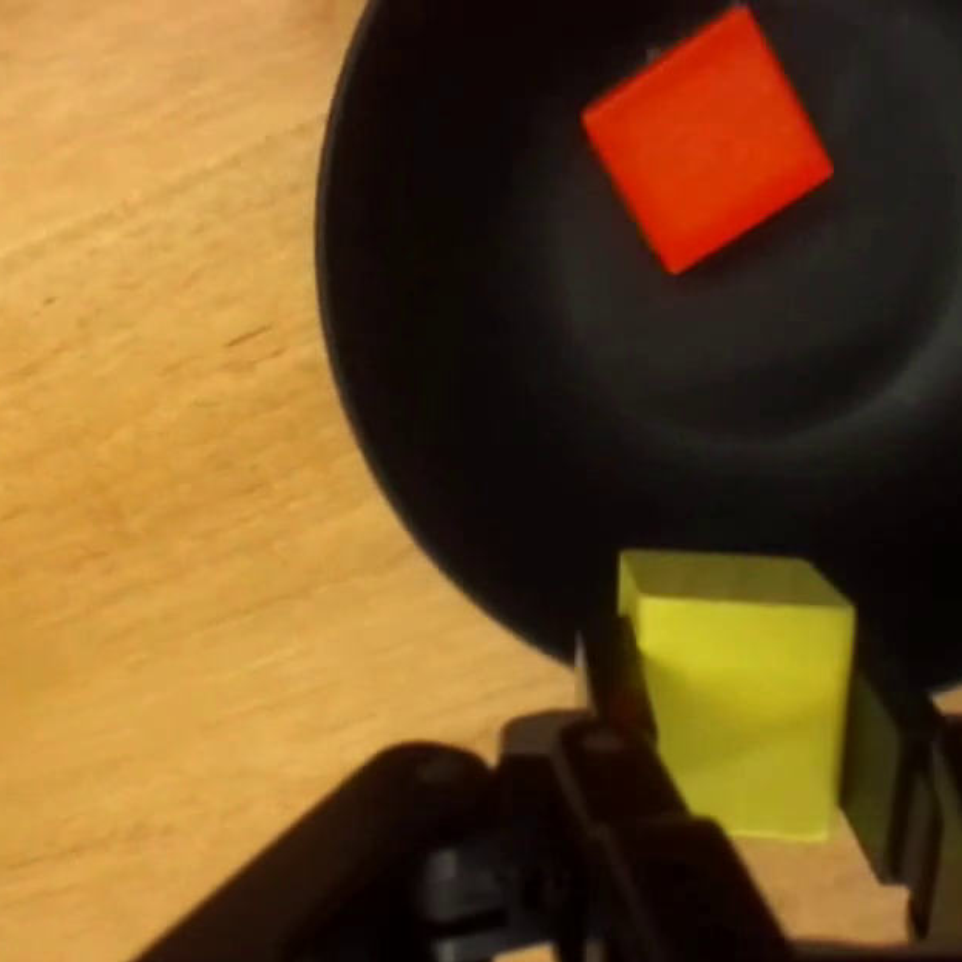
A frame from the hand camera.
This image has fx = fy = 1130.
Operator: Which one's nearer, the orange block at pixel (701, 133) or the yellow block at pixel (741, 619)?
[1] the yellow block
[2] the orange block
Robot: 1
